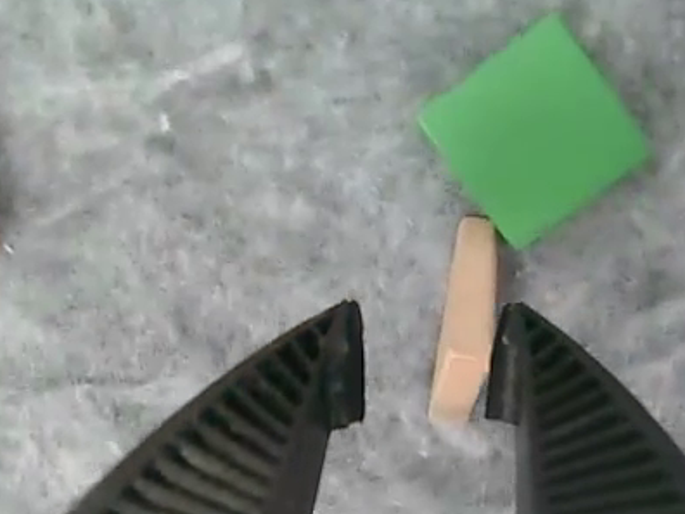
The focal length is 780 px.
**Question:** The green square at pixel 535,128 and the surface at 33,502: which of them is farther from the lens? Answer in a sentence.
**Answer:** Of the green square at pixel 535,128 and the surface at 33,502, the more distant from the viewpoint is the surface at 33,502.

